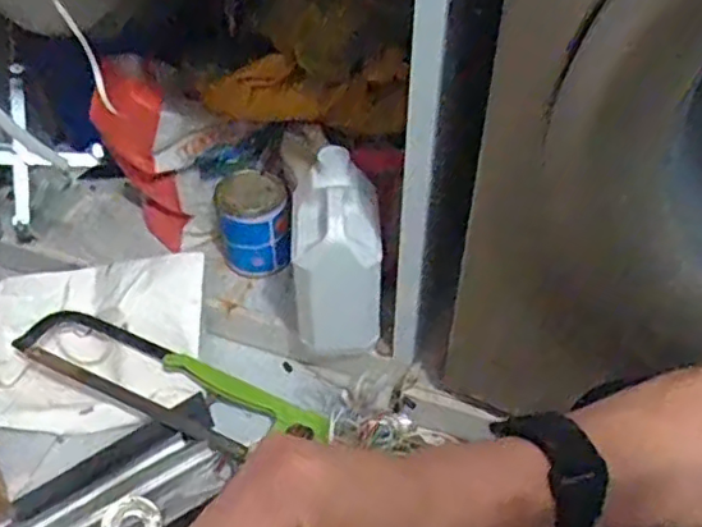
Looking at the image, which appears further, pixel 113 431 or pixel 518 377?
pixel 113 431

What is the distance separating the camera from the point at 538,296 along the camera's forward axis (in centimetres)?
74.3

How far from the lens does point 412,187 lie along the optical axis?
0.73 meters

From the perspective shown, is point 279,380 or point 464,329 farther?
point 279,380

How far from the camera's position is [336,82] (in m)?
1.00

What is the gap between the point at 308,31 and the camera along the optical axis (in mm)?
923

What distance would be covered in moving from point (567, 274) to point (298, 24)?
0.46 metres

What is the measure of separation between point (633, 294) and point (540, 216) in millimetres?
120

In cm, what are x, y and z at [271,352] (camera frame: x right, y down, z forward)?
(-11.5, 12.9, 103.4)

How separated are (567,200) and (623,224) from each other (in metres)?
0.05

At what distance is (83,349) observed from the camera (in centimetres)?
99.0

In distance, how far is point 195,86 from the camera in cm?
103.1

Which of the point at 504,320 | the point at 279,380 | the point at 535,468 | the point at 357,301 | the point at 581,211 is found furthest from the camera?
the point at 279,380

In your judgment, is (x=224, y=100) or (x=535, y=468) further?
(x=224, y=100)

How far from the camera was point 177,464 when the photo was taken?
86.5cm

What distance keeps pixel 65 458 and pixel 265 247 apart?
391mm

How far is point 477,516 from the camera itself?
0.933 ft

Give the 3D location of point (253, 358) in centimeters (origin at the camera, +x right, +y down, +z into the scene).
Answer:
(-14.1, 13.8, 102.8)

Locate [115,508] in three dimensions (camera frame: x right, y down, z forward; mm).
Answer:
(-278, 289, 822)

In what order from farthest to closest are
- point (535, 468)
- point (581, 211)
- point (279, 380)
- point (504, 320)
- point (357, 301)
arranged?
1. point (279, 380)
2. point (357, 301)
3. point (504, 320)
4. point (581, 211)
5. point (535, 468)

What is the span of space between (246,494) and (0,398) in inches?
32.89

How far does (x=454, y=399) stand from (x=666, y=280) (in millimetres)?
322

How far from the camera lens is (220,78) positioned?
3.331 ft
